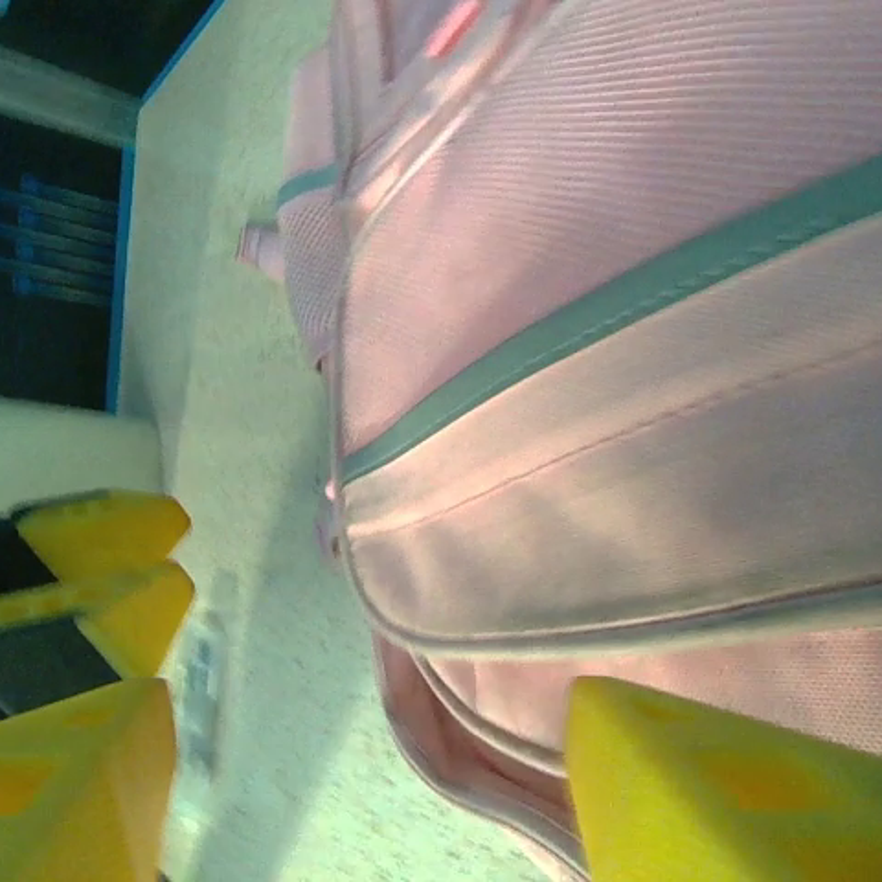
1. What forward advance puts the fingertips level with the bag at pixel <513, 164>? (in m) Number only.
0.135
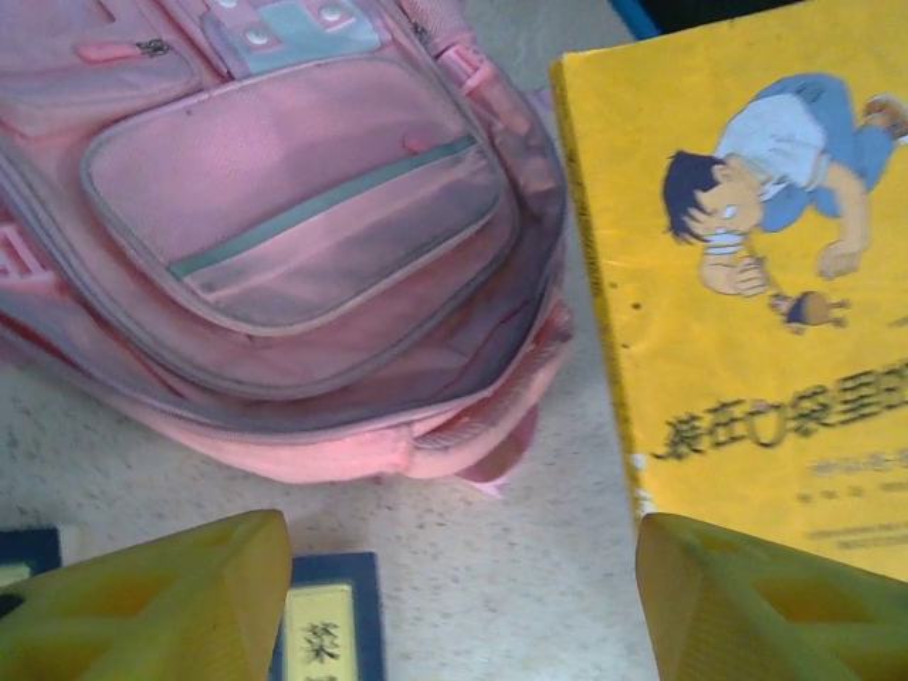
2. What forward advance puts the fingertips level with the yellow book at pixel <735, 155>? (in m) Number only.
0.146
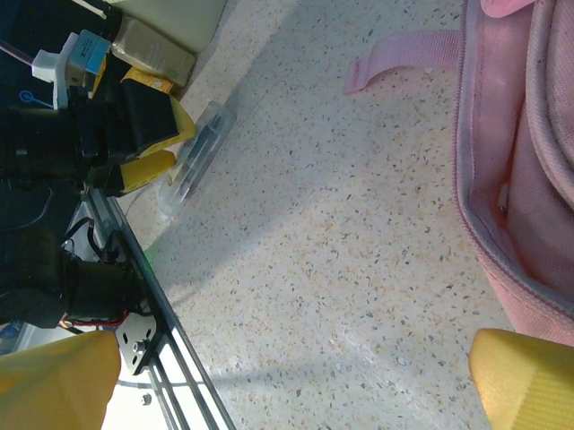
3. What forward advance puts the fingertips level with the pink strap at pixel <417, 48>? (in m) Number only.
0.172
